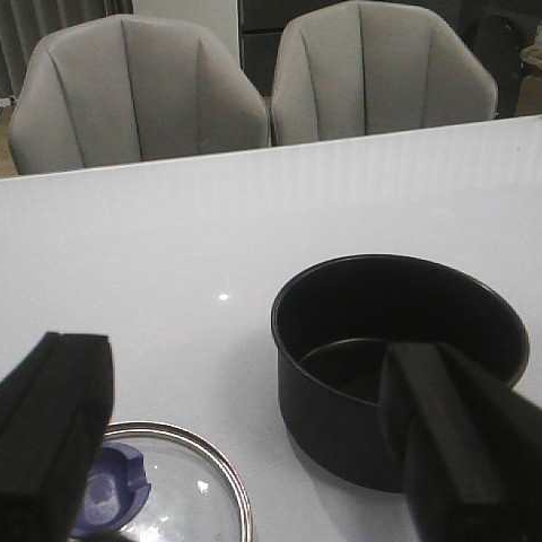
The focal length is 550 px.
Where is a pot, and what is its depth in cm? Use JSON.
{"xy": [338, 419], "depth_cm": 34.2}
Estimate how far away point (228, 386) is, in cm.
45.7
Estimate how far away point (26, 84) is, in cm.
101.8
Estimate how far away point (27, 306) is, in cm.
56.4
